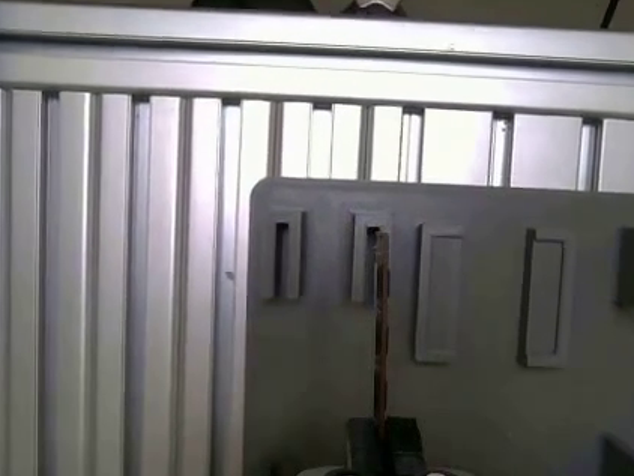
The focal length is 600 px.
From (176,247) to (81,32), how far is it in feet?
0.331

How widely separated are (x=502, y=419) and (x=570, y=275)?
69 mm

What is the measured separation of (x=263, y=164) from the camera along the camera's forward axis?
0.263 meters

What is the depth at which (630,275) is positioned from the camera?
0.241 meters

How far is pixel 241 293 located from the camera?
0.264m

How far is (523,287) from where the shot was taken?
25.2cm

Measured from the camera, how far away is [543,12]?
1.086m

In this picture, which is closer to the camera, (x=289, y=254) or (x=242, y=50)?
(x=289, y=254)

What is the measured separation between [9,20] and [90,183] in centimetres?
7.8

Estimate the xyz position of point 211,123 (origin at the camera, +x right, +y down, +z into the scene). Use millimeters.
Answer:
(-46, -49, 264)

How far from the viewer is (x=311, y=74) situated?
26.2 centimetres

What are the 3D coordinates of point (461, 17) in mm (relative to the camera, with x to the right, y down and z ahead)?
(261, -396, 1085)

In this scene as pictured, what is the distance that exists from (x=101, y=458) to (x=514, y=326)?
19.5cm

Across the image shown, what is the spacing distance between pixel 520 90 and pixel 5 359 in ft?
0.848

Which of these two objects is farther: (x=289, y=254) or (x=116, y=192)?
(x=116, y=192)

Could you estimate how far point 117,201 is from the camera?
0.265 metres

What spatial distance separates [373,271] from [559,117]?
0.106 metres

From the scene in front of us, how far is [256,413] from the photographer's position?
25.6 cm

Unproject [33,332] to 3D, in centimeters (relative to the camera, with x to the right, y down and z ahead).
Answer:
(-12.7, 4.3, 26.6)

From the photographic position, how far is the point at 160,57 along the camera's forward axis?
0.266m
